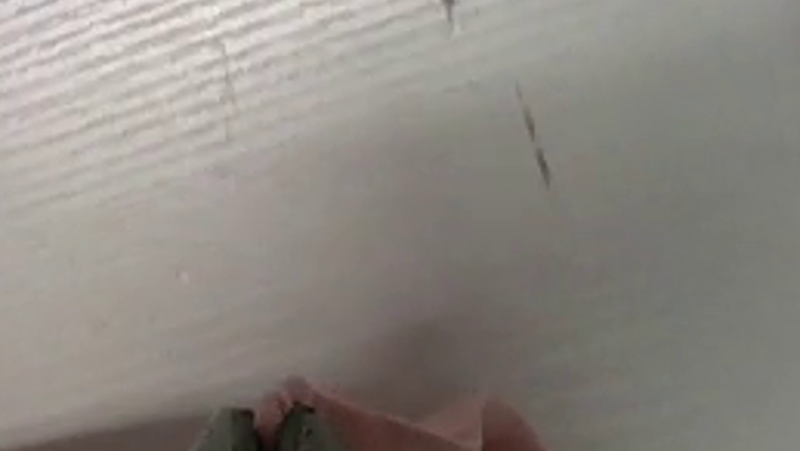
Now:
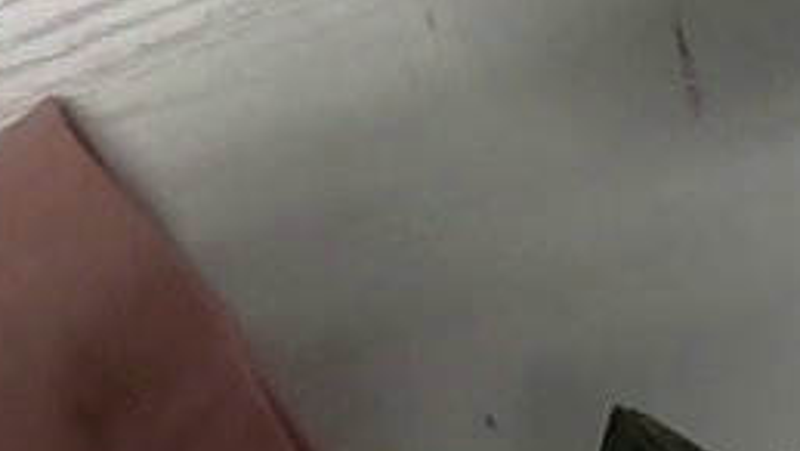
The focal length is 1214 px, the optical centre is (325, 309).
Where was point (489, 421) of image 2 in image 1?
out of view
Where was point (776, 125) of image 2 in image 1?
out of view
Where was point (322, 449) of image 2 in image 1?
out of view
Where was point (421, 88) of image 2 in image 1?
out of view
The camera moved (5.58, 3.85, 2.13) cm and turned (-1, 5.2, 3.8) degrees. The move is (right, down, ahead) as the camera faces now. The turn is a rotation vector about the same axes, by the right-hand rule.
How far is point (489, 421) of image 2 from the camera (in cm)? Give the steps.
Match in image 1: out of view, so can't triangulate
Estimated depth ~ 20.1 cm
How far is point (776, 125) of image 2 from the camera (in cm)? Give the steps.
Match in image 1: out of view, so can't triangulate
Estimated depth ~ 19.4 cm
